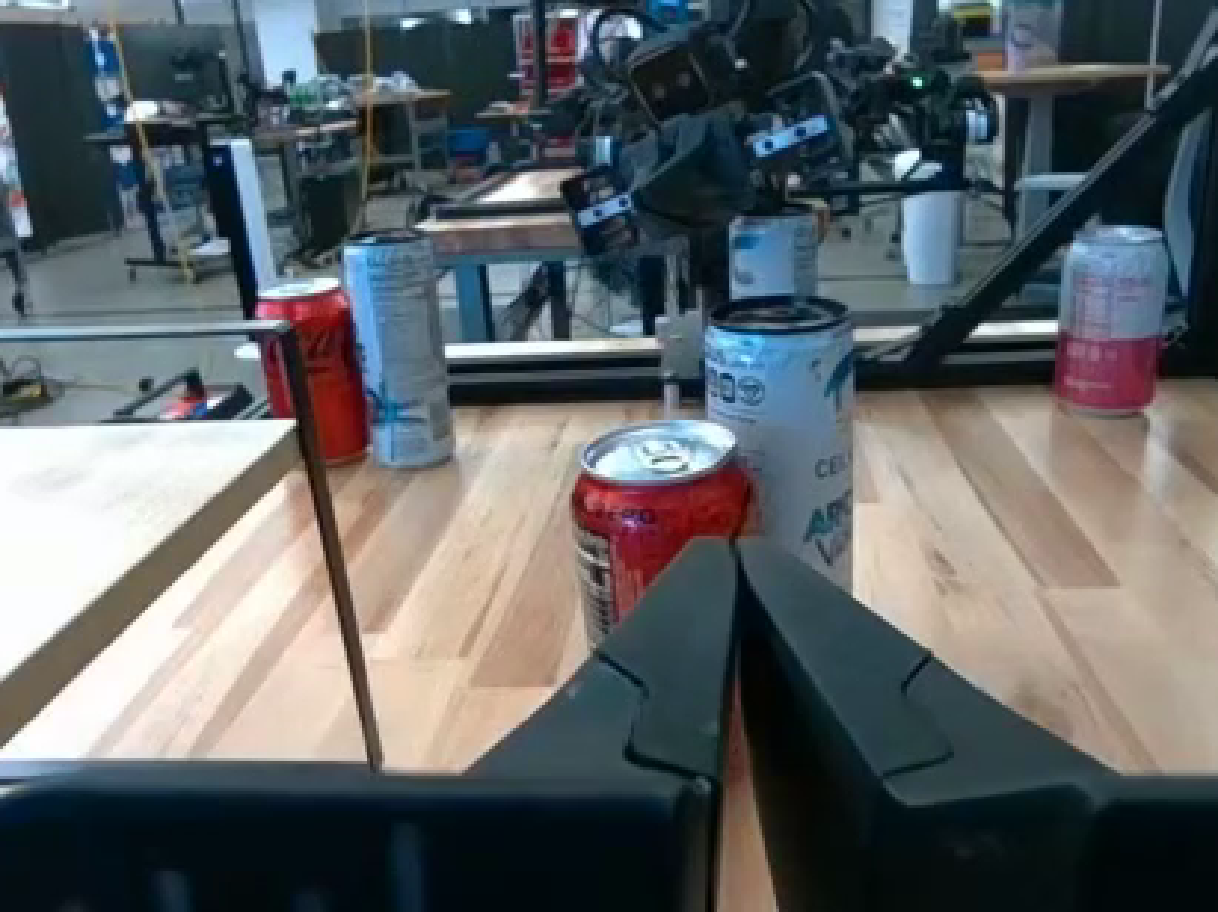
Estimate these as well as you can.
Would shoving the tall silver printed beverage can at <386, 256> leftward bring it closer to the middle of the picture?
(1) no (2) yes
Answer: (1) no
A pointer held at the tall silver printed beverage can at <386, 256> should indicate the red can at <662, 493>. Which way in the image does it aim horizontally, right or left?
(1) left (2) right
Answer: (2) right
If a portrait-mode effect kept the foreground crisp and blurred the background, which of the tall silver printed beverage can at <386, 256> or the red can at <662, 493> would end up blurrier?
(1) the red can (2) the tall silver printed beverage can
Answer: (2) the tall silver printed beverage can
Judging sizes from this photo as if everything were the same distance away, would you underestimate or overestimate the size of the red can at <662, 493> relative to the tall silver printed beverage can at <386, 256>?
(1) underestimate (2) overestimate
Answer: (2) overestimate
